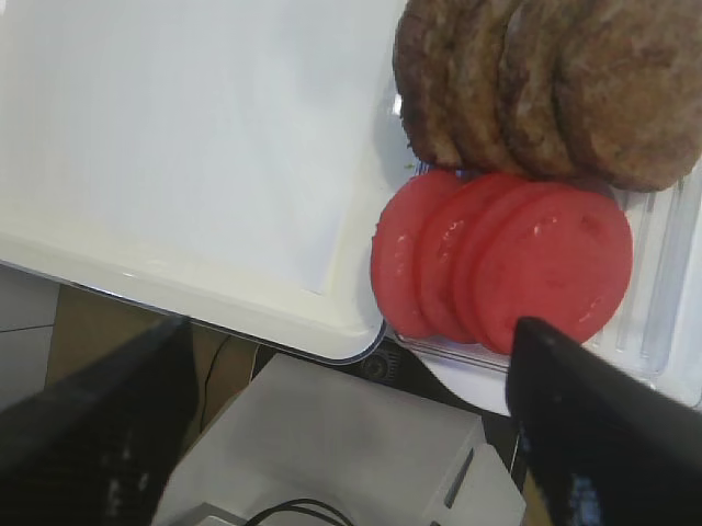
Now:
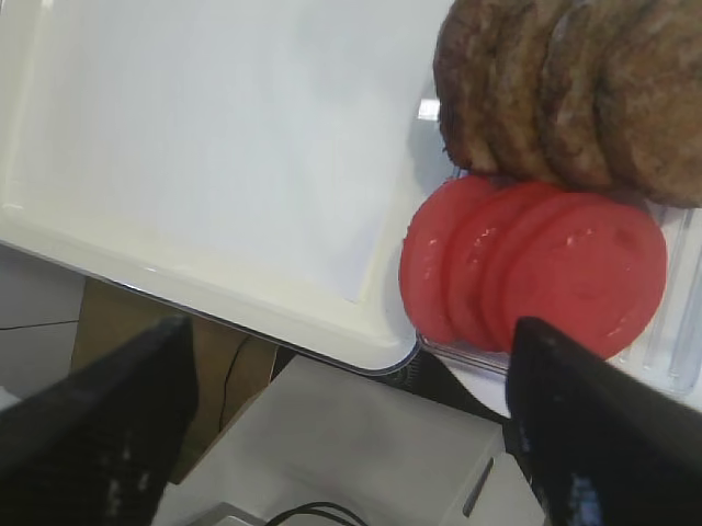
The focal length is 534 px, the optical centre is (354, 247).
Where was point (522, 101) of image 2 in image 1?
[482, 94]
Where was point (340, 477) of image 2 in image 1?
[326, 474]
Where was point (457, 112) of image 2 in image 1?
[419, 107]
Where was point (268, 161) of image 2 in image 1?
[233, 164]
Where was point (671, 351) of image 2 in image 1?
[640, 331]
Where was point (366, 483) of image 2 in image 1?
[353, 479]
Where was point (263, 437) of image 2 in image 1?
[247, 441]
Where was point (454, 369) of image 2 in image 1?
[430, 363]
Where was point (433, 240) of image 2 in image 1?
[403, 236]
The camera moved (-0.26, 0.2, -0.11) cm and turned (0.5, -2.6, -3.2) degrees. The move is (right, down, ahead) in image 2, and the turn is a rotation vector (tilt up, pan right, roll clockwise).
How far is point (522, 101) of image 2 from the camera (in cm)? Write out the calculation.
Same point in image 1: (482, 94)
Lens distortion: small
Corrected for the turn = (482, 94) rotated by (-0.5, 2.6, 3.2) degrees = (516, 105)
Disparity in x = 516 − 522 = -6 px, too small to triangulate
Depth ≈ 22.4 cm
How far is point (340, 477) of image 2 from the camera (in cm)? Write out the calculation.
Same point in image 1: (326, 474)
Lens distortion: small
Corrected for the turn = (326, 474) rotated by (-0.5, 2.6, 3.2) degrees = (337, 478)
Disparity in x = 337 − 340 = -3 px, too small to triangulate
Depth ≈ 77.2 cm
